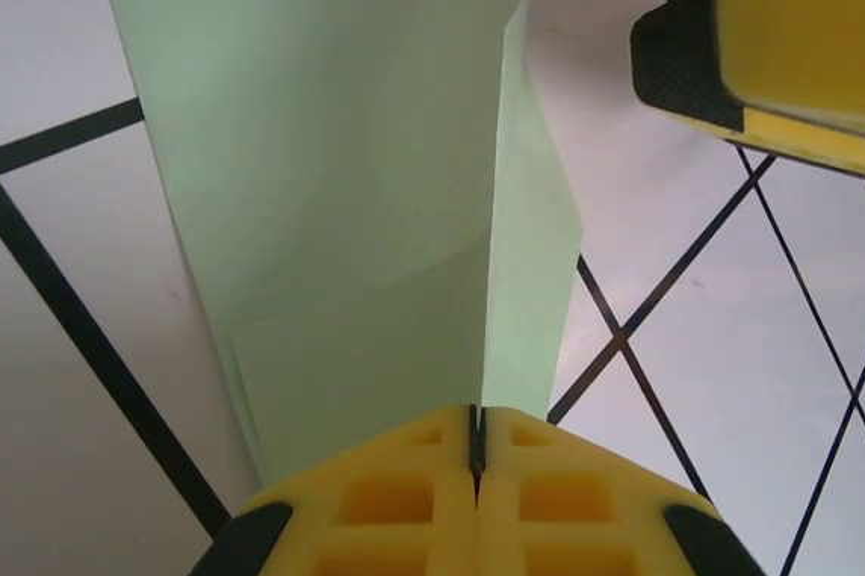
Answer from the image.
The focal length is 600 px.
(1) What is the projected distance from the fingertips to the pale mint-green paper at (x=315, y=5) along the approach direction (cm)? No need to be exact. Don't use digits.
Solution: six centimetres
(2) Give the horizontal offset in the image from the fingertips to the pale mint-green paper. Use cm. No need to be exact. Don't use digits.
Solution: left: three centimetres
